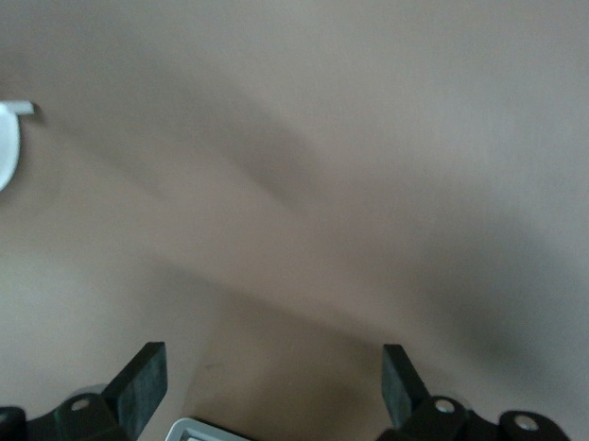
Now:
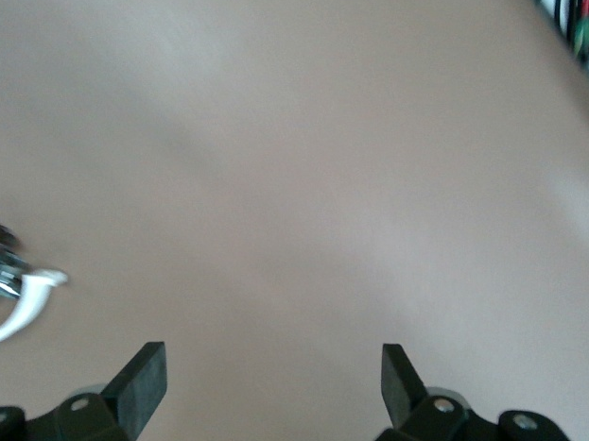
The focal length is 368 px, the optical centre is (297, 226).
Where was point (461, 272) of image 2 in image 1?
out of view
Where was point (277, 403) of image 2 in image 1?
[355, 296]
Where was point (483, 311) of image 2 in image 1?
out of view
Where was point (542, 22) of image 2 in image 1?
out of view
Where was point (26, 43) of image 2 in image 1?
out of view
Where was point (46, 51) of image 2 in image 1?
out of view
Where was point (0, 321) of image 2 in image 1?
out of view
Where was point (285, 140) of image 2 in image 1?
out of view
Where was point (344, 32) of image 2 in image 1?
out of view
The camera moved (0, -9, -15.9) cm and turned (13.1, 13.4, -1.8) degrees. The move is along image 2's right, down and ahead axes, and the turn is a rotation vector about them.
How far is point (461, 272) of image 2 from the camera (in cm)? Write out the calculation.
In image 1: out of view, so can't triangulate
Depth ≈ 43.5 cm
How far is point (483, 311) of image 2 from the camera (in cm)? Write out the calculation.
In image 1: out of view, so can't triangulate
Depth ≈ 44.6 cm
